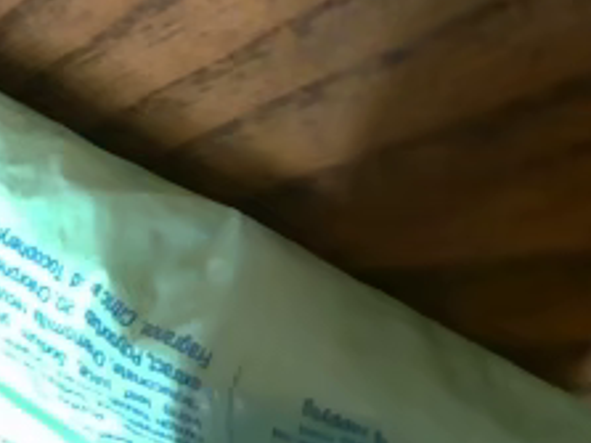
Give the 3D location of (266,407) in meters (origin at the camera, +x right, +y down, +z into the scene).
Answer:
(-0.002, 0.017, 0.078)

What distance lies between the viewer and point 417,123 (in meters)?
0.08

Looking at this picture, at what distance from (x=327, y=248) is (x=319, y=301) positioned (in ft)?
0.04

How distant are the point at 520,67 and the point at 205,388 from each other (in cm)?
4.0

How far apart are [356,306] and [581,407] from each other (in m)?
0.02

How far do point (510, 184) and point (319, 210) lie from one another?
0.02 meters

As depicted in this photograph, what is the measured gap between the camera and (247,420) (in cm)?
7.9

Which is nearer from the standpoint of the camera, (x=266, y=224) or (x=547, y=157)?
(x=547, y=157)

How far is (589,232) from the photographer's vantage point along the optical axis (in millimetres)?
72

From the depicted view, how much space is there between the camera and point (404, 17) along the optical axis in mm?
72

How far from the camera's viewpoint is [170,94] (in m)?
0.09

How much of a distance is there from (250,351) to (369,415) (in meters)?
0.01

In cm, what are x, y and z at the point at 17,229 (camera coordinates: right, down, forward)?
(-2.6, 0.1, 8.7)

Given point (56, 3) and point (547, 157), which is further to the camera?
point (56, 3)

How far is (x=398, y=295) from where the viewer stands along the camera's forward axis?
8.8 cm

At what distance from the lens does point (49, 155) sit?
0.09 meters

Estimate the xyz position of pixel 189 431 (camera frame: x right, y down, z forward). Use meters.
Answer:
(-0.010, 0.020, 0.084)

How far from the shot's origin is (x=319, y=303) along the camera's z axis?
79mm

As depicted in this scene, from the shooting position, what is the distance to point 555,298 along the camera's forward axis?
7.7 cm
